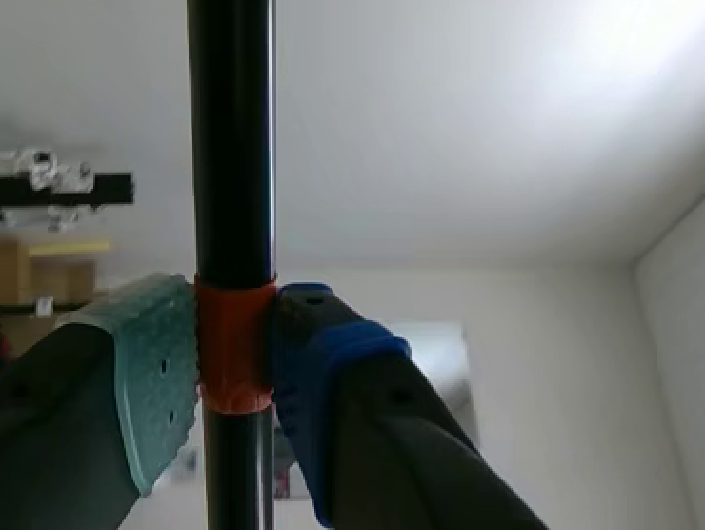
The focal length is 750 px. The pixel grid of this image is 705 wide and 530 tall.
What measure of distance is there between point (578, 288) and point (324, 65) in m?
1.599

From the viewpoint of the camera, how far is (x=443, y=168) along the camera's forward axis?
2.240 m

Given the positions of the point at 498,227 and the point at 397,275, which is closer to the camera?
the point at 498,227

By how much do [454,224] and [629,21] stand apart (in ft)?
3.194

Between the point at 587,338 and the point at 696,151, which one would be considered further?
the point at 587,338

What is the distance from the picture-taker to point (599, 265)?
2975 mm

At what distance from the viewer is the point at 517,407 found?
2753mm

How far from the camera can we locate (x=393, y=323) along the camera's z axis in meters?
2.834

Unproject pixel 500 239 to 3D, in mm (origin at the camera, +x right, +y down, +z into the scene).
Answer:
(523, -90, 2710)

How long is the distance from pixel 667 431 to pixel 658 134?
1168mm

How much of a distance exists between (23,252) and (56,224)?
364 mm

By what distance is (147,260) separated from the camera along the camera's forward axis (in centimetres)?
254.1

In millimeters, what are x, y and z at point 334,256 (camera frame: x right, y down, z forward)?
(-69, -30, 2724)

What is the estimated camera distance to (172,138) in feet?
6.327

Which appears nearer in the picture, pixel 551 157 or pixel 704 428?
pixel 551 157

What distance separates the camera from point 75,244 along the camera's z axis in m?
2.389

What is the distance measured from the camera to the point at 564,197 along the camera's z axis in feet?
8.081
